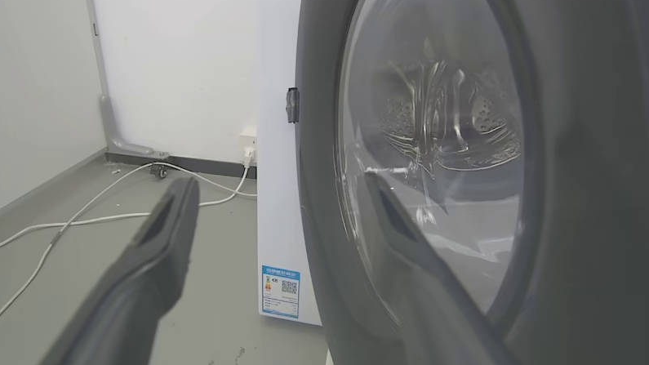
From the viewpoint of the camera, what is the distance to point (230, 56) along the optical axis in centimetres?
115.6

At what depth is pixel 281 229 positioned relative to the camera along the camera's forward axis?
66.8 cm

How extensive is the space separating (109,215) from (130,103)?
40.3 cm

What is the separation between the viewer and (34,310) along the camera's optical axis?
0.784 metres

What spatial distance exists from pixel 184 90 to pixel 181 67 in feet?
0.242

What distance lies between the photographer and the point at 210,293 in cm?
85.9

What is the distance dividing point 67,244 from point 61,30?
0.589 meters

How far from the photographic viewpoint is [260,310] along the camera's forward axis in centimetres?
77.0

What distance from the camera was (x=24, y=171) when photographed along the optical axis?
39.51 inches

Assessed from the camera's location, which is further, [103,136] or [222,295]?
[103,136]

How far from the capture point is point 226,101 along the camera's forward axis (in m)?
1.236

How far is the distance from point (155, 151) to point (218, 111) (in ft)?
0.963

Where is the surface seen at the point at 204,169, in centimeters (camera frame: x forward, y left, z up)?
(136.3, 41.8, 4.4)

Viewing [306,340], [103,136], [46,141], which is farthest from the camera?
[103,136]

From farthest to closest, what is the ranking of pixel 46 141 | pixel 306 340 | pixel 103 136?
1. pixel 103 136
2. pixel 46 141
3. pixel 306 340

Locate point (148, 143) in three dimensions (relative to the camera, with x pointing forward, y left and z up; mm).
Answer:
(1354, 615, 135)

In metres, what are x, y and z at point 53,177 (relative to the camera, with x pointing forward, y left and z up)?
(1.114, 0.796, 0.012)

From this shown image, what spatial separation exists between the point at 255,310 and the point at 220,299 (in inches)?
3.31

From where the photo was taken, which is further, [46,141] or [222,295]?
[46,141]

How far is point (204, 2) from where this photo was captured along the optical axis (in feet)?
3.566

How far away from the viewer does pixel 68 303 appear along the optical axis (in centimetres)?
80.3

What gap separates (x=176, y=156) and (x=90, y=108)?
0.313m
